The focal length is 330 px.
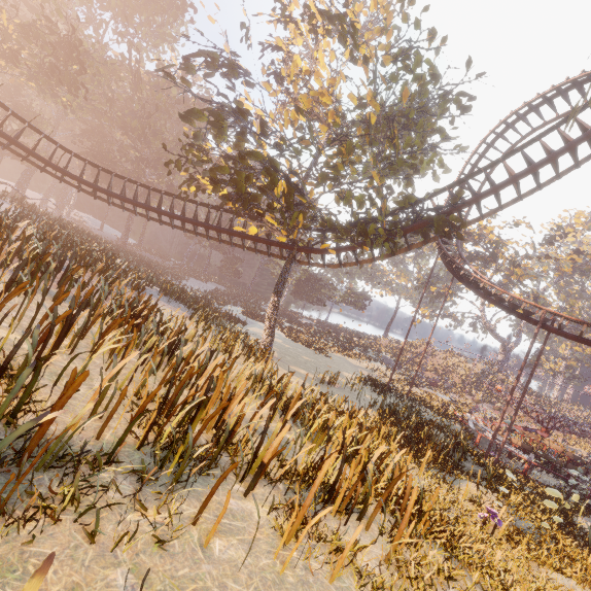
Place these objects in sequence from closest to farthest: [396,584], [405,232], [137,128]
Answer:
1. [396,584]
2. [405,232]
3. [137,128]

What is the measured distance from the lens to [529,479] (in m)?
21.0

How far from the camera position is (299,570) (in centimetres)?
382

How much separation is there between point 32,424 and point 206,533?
2.42 m

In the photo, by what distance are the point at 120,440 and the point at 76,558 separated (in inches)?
53.9

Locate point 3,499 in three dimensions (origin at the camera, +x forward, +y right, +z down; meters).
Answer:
(2.68, -2.46, 1.73)

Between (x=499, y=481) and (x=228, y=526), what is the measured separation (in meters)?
13.9

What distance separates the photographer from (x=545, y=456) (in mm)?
22642

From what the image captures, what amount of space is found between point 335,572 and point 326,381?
63.4 feet

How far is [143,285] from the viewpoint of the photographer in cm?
1980

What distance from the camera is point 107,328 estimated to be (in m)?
6.85

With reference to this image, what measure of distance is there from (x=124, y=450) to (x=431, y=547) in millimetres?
5741

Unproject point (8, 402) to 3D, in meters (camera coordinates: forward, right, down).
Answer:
(3.08, -2.75, 1.03)

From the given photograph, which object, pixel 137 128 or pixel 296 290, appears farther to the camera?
pixel 296 290

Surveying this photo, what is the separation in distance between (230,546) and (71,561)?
168 cm

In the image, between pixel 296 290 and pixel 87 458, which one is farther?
pixel 296 290

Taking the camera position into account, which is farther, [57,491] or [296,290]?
[296,290]

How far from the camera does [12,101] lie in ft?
135

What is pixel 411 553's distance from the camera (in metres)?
5.59

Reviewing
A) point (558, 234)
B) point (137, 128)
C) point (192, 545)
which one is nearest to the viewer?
point (192, 545)

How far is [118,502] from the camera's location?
10.3 feet

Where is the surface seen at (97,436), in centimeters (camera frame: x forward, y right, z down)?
(411, -254, 180)

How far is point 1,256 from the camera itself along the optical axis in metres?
7.63
